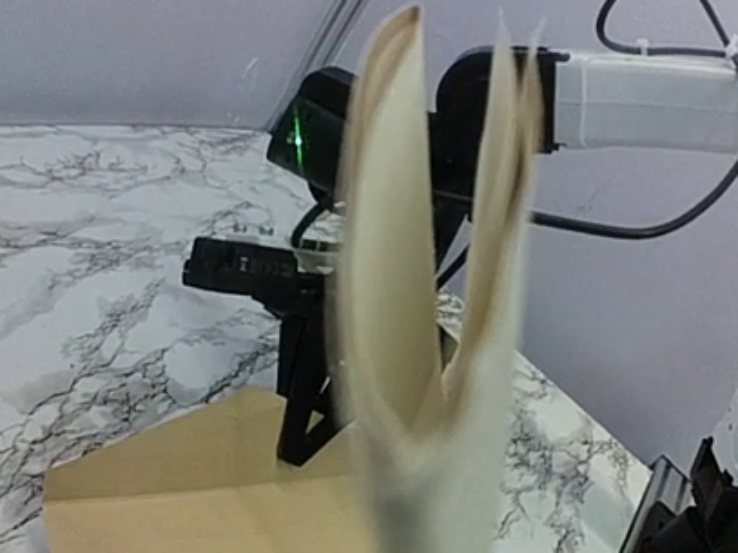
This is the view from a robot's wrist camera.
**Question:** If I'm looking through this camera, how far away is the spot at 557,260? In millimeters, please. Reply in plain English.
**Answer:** From where the picture was taken, the spot at 557,260 is about 736 millimeters away.

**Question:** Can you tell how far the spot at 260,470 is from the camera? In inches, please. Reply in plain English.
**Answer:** The spot at 260,470 sits 13.5 inches from the camera.

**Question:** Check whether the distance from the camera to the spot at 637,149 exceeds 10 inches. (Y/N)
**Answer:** Y

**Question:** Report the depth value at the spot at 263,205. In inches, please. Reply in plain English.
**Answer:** The camera is separated from the spot at 263,205 by 27.2 inches.

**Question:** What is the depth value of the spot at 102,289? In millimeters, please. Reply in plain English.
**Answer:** In this image, the depth of the spot at 102,289 is roughly 449 millimeters.

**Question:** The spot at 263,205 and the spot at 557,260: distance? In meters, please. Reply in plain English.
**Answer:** The direct distance between the spot at 263,205 and the spot at 557,260 works out to 0.360 meters.

